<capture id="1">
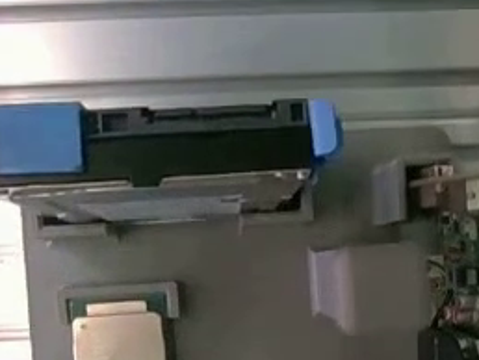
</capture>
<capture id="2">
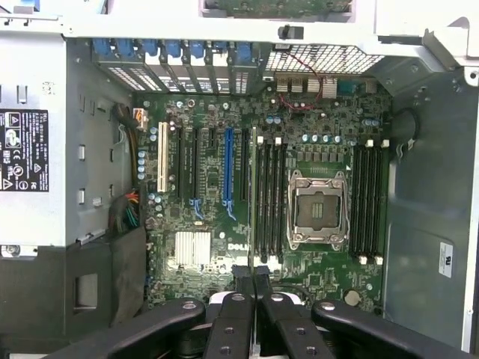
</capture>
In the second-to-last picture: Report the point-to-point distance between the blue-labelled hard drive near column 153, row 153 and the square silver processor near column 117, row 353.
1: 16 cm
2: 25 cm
1

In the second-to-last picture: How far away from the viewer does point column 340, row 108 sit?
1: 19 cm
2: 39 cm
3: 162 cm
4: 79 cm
2

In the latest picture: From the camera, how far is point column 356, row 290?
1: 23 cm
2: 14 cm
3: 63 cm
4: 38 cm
4

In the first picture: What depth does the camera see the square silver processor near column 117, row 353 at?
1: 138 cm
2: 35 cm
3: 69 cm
2

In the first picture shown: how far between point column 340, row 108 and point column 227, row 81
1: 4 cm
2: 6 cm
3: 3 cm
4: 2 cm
2

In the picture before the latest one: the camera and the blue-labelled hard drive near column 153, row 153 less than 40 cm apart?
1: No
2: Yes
2

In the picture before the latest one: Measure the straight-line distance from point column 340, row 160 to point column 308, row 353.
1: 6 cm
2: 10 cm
2

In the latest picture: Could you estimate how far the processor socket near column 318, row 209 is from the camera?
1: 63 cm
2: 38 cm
2

